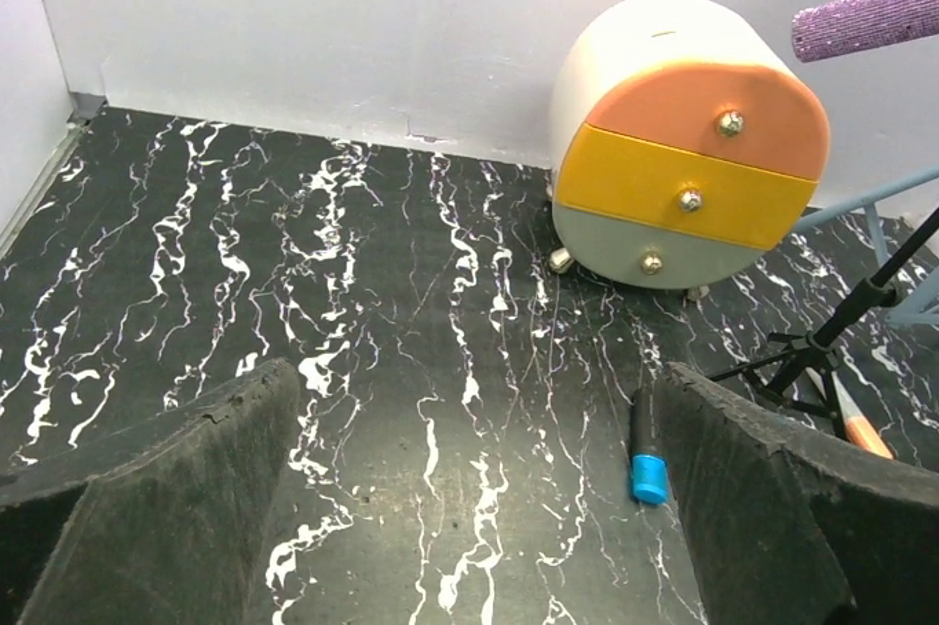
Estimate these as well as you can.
The sideways direction that takes the gripper away from the small blue cylinder at x=650, y=474 is left.
to get centred horizontally in the frame, the microphone at x=934, y=4 needs to go left.
The microphone at x=934, y=4 is the target; the vertical direction the small blue cylinder at x=650, y=474 needs to travel in the image is up.
